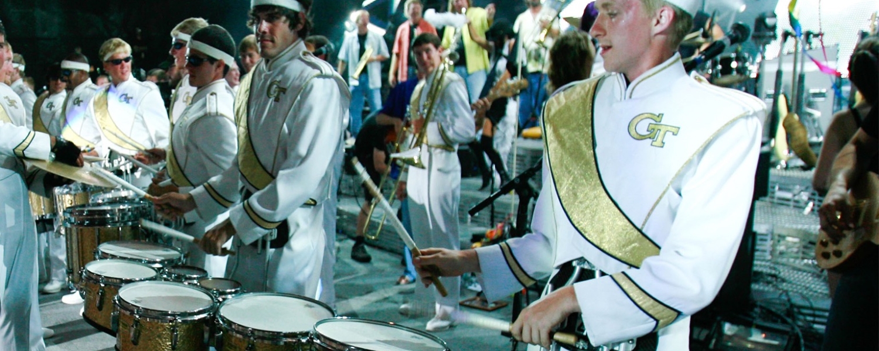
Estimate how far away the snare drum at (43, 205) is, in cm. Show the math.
Opposite edges: (36, 192), (36, 220)
Physical span: about 19.9 cm
Span in the image = 220 - 192 = 28 px
Focal length: about 640 px
Distance = focal length * physical span / span in the image = 640 * 19.9 / 28 = 454.9 cm
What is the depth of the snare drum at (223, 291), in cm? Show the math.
Opposite edges: (198, 285), (242, 287)
Physical span: about 17.0 cm
Span in the image = sqrt((242 - 198)^2 + (287 - 285)^2) = 44 px
Distance = focal length * physical span / span in the image = 640 * 17.0 / 44 = 247.3 cm
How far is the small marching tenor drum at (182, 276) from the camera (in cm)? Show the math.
Opposite edges: (162, 270), (207, 277)
Physical span: about 18.6 cm
Span in the image = sqrt((207 - 162)^2 + (277 - 270)^2) = 46 px
Distance = focal length * physical span / span in the image = 640 * 18.6 / 46 = 258.8 cm
